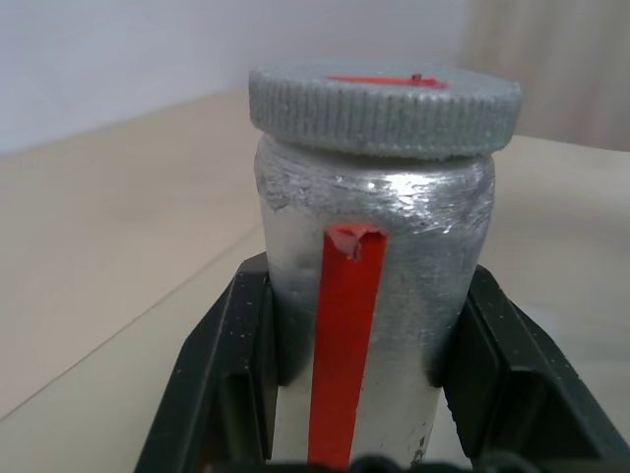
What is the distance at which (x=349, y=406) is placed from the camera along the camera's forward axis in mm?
72

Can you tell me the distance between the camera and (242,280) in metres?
0.074

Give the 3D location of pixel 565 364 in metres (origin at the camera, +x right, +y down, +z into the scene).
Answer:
(0.040, 0.020, 0.061)

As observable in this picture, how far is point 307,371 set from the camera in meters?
0.075

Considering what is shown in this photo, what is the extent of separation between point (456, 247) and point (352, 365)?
2.6 centimetres

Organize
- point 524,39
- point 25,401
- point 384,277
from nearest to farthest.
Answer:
point 384,277 < point 25,401 < point 524,39

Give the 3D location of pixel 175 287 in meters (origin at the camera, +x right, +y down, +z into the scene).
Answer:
(-0.104, 0.037, 0.291)

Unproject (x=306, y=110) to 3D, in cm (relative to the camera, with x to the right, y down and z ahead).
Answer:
(-0.1, -1.8, 5.6)

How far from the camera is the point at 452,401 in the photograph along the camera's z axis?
7.5 cm

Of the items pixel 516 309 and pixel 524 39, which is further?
pixel 524 39

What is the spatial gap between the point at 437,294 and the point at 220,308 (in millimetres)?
37

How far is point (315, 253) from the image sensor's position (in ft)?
0.207

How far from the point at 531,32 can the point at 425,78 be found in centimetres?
102.3

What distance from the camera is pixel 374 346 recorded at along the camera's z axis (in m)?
0.066

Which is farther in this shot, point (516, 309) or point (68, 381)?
point (68, 381)

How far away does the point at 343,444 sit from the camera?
0.076m

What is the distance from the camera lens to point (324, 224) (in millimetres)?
60

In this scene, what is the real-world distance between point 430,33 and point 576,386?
98.1 centimetres

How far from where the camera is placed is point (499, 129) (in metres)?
0.058

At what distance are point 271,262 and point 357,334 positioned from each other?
0.020 m

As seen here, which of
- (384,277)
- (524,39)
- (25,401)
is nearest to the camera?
(384,277)

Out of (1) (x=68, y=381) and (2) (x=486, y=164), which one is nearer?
(2) (x=486, y=164)
